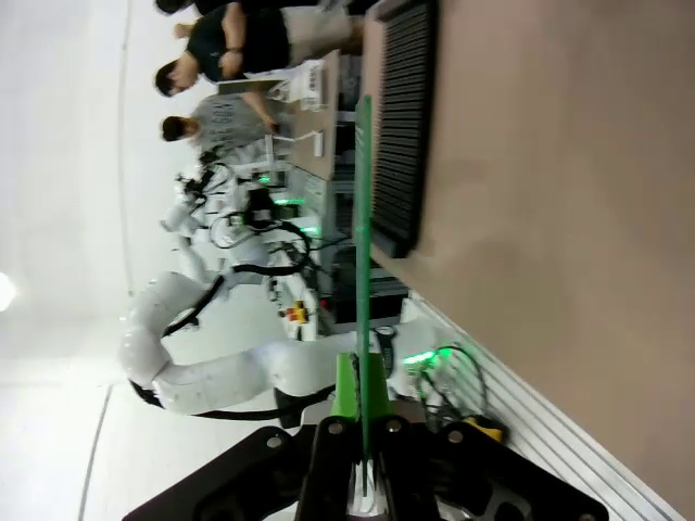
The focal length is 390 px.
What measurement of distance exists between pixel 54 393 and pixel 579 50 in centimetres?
463.3

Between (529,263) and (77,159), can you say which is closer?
(529,263)

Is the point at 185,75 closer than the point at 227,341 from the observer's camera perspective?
Yes

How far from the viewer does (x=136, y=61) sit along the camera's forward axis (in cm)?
375.3

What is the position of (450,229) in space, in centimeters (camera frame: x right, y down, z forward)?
(15.7, -6.2, 58.7)

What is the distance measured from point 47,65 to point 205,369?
16.309ft

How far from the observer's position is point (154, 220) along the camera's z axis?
4.63 metres

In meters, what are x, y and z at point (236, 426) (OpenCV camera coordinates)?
(-1.054, 1.469, 3.362)

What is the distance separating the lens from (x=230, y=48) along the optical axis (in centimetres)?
172.6

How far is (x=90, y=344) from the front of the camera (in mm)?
4094

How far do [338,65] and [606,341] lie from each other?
161.4 centimetres

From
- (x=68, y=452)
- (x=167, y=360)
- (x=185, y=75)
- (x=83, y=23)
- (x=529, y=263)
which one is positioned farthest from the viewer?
(x=83, y=23)

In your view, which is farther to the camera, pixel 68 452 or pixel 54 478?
pixel 68 452

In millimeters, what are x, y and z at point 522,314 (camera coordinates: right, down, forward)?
(213, 55, 443)

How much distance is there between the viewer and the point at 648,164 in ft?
0.85

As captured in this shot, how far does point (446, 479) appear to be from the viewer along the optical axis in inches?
3.93

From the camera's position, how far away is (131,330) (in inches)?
29.33

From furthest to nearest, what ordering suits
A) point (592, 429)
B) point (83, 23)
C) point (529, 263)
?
point (83, 23), point (529, 263), point (592, 429)

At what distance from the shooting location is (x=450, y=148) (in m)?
0.56

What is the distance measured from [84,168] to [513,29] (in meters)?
5.09

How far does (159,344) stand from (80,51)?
15.573 ft

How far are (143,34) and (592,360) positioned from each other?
5185 mm

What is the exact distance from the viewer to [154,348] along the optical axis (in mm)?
750
